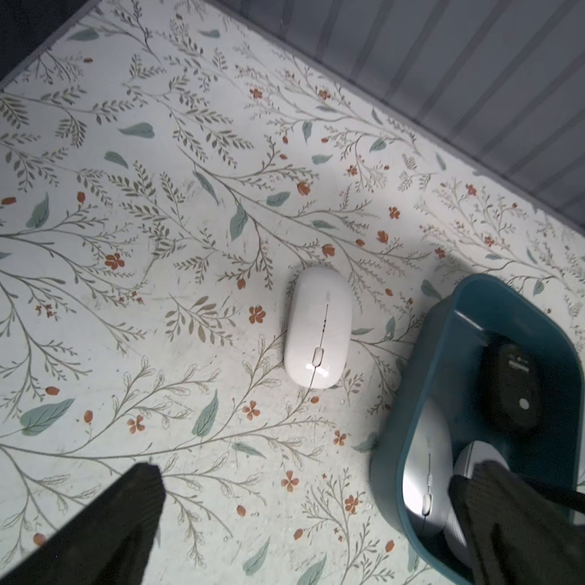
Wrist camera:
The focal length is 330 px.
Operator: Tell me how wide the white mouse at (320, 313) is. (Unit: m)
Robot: approx. 0.057 m
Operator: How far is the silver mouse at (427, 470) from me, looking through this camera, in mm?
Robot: approx. 282 mm
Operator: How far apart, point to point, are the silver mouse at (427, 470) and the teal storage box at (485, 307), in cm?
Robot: approx. 17.3 cm
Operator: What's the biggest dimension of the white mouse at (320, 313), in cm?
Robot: approx. 10.5 cm
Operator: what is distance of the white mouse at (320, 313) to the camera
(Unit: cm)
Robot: approx. 29.5 cm
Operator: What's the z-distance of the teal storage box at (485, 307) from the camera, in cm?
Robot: approx. 35.7 cm
